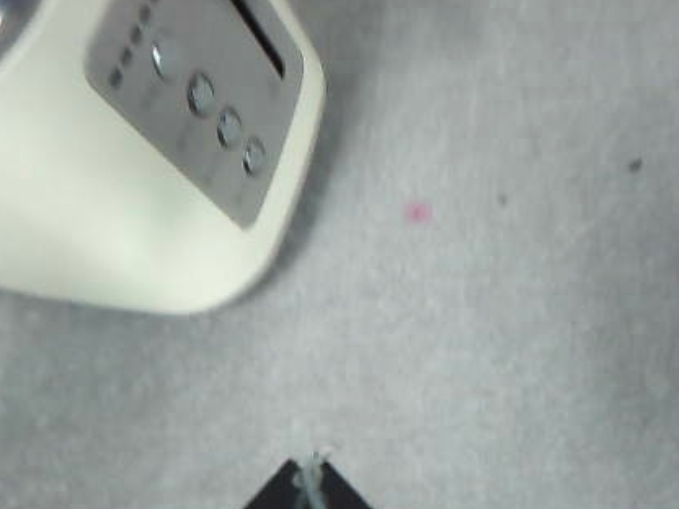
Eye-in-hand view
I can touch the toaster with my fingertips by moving 2.9in to the left, 2.1in up and 3.9in forward.
